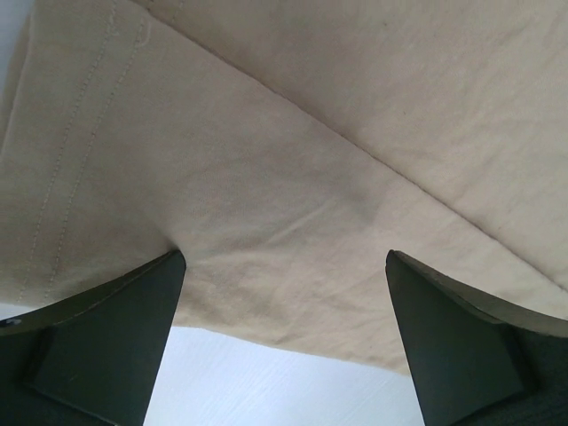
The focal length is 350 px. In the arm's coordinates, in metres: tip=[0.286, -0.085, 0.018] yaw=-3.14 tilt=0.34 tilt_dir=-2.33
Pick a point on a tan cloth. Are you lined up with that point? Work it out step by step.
Tan cloth: at (166, 124)
Spot straight below the gripper: (273, 254)
Error right in the picture ≈ -0.035 m
Error up in the picture ≈ 0.060 m
Picture right, in the arm's axes = (cos(yaw), sin(yaw)) = (cos(-3.14), sin(-3.14)) = (-1.000, -0.002)
Picture up, in the arm's axes = (-sin(yaw), cos(yaw)) = (0.002, -1.000)
Move = error right × picture right + error up × picture up = -0.035 × (-1.000, -0.002) + 0.060 × (0.002, -1.000) = (0.035, -0.060) m
Target = tip + move = (0.286, -0.085) + (0.035, -0.060) = (0.321, -0.145) m
Distance to move = √(0.035² + (-0.060)²) = 0.069 m
Lined up (within 0.02 m)? 0.069 ≥ 0.02, so no
